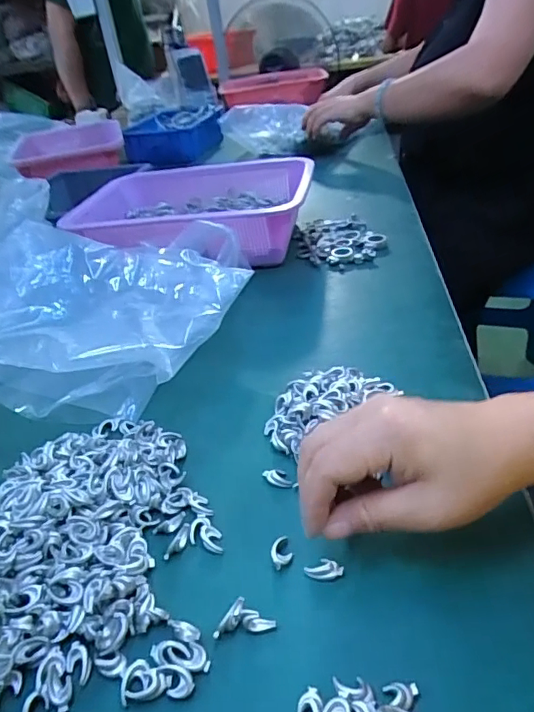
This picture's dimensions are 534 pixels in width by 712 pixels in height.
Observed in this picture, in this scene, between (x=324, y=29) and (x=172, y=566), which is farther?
(x=324, y=29)

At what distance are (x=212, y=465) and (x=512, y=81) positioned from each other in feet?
2.476

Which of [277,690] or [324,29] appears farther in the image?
[324,29]

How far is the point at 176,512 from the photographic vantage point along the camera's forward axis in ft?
1.098

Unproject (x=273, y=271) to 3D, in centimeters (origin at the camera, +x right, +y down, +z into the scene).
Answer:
(0.8, -10.3, 62.9)

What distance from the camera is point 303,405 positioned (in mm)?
373

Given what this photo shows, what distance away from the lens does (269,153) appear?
1.105 meters

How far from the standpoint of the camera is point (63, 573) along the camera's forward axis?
29.4 centimetres

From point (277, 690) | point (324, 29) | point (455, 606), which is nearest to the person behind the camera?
point (277, 690)

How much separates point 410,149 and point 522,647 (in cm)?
77.7

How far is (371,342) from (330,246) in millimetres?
226

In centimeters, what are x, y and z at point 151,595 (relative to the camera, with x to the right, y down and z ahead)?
(-6.4, 13.3, 28.8)

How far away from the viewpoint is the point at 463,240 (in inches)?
39.46

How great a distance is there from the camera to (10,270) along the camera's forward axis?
0.557 metres

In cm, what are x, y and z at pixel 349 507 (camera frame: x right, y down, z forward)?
(4.3, 7.9, 27.1)

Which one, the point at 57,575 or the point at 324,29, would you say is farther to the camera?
the point at 324,29

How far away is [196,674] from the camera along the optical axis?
25.2 centimetres

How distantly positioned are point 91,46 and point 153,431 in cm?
213.6

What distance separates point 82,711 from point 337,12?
86.93 inches

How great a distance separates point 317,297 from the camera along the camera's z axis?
0.564 m

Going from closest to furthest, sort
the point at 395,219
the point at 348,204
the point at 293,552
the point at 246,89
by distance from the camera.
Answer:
the point at 293,552, the point at 395,219, the point at 348,204, the point at 246,89

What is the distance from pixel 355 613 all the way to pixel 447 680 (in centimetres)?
5.1

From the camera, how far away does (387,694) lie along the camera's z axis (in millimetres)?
234
